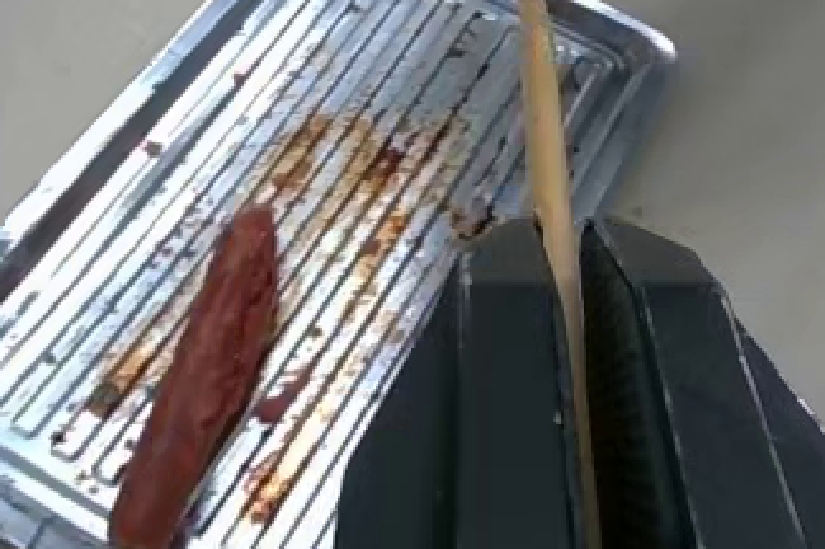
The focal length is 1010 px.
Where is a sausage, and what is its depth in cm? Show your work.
Location: (201, 395)
Opposite edges: (169, 373), (244, 404)
Size in the image = √((244 - 169)² + (404 - 373)²) = 81 px
Actual size ≈ 2.0 cm
Depth = focal length × actual size / size in the image = 1010 × 2.0 / 81 = 24.9 cm
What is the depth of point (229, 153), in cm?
30.4
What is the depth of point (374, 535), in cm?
6.3
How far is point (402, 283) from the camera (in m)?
0.278
